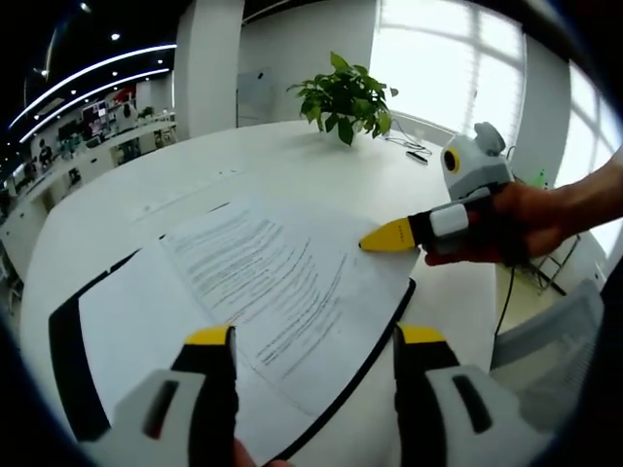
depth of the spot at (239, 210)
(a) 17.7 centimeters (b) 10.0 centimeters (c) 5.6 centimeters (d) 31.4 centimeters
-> (d) 31.4 centimeters
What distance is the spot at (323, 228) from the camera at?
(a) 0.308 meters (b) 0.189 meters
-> (a) 0.308 meters
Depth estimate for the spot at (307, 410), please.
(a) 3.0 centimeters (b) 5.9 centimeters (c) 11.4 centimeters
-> (c) 11.4 centimeters
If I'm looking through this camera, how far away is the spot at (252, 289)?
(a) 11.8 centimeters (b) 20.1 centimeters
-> (b) 20.1 centimeters
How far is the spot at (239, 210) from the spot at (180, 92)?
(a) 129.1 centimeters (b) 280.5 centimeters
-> (b) 280.5 centimeters
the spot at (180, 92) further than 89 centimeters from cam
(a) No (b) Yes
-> (b) Yes
